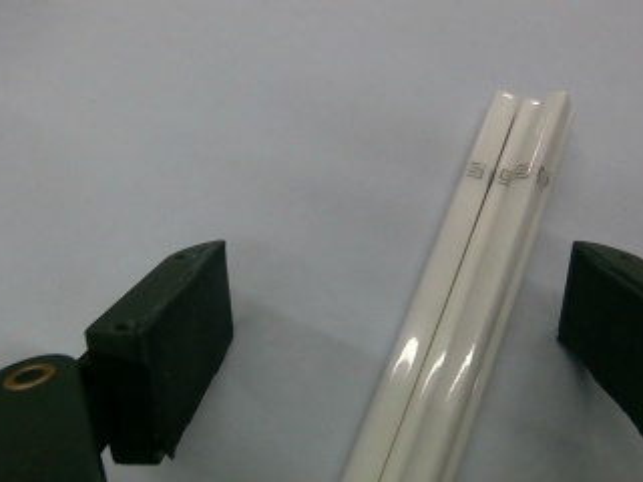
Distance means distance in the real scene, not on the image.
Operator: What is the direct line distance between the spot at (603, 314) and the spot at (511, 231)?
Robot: ~31 millimetres.
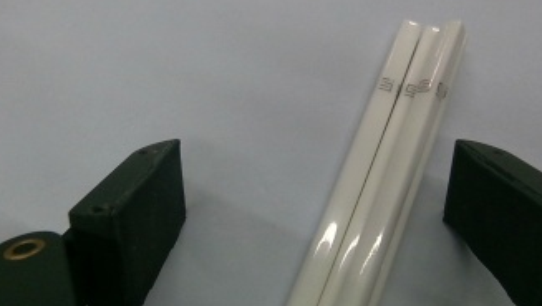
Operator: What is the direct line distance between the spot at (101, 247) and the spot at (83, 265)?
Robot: ~5 millimetres.
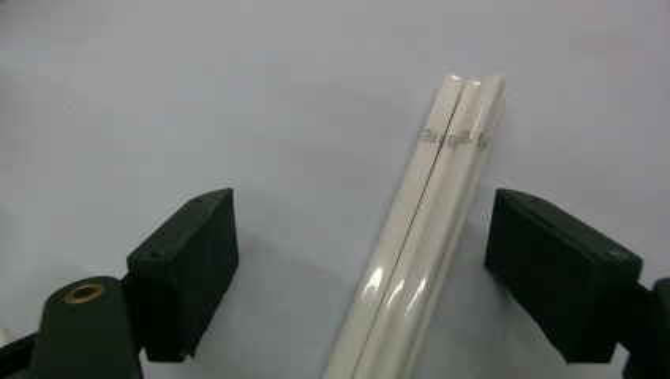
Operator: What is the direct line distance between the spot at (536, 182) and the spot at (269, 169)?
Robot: ~91 millimetres.
